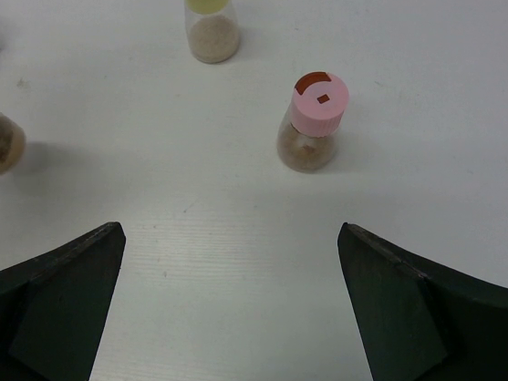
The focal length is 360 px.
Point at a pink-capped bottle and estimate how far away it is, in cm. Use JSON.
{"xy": [314, 124], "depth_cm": 29.6}
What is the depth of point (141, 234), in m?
0.38
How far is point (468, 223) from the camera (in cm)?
35.8
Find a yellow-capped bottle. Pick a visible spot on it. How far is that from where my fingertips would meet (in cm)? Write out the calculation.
Where the fingertips would meet: pixel (228, 230), depth ~ 14.9 cm
Yellow-capped bottle: pixel (211, 19), depth ~ 37.4 cm
Ahead = object depth - fingertip depth = 37.4 - 14.9 = 22.5 cm
Right of the fingertips ~ -1.8 cm
Down from the fingertips ~ -18.8 cm
Distance = sqrt(ahead**2 + right**2 + down**2) = sqrt(22.5**2 + (-1.8)**2 + (-18.8)**2) = 29.4 cm
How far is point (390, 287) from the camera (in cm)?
9.9
